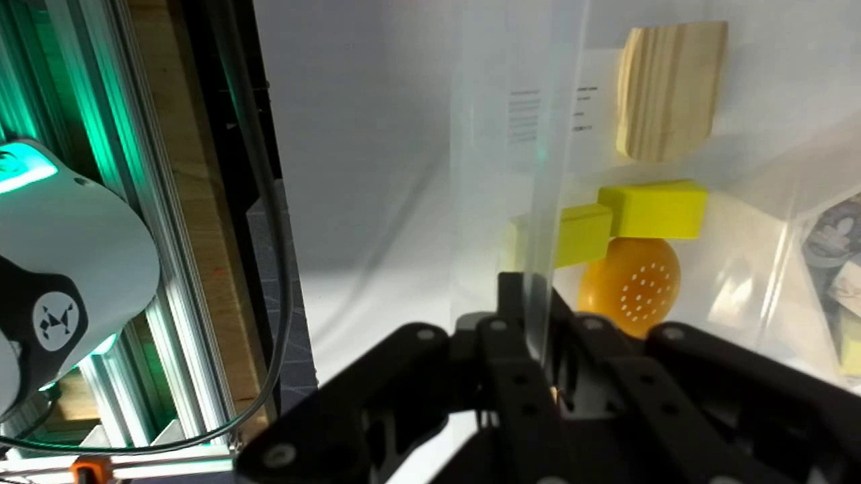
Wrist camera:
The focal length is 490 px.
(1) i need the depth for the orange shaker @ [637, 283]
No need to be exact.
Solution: approx. 10 inches
